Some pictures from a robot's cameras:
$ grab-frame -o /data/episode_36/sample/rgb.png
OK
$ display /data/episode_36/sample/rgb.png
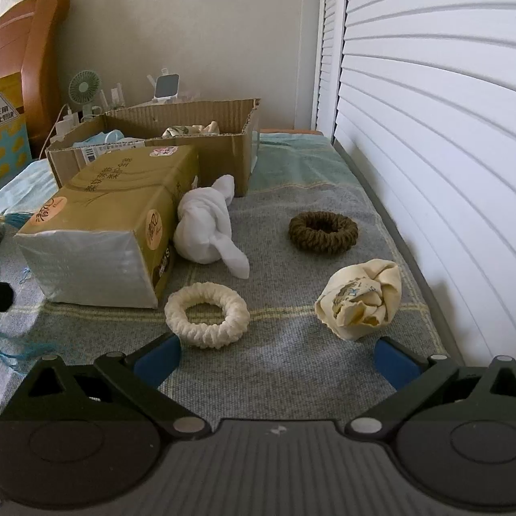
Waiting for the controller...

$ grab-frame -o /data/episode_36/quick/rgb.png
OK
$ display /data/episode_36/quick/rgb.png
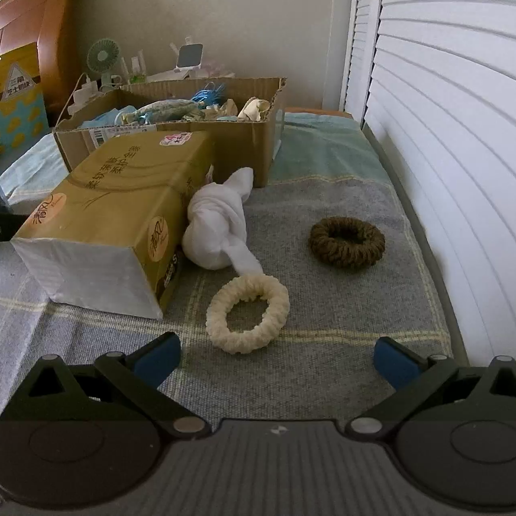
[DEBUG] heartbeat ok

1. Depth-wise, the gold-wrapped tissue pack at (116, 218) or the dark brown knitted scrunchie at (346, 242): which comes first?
The gold-wrapped tissue pack.
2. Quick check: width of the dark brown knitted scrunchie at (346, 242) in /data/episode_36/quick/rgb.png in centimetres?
4.9 cm.
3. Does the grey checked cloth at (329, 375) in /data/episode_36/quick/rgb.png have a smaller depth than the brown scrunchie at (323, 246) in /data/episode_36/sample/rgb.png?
Yes.
